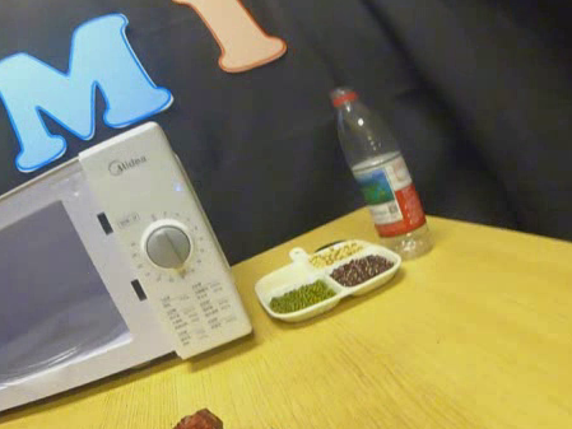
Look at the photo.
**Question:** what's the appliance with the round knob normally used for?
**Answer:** It's a microwave, used for heating up food.

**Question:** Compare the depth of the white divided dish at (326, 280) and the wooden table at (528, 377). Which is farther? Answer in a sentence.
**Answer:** The white divided dish is further.

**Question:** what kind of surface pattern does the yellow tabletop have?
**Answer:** wood grain

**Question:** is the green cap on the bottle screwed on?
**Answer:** The bottle's cap is red, not green, and it appears to be on.

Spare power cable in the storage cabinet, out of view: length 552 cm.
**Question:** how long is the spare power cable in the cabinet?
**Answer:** 552 cm

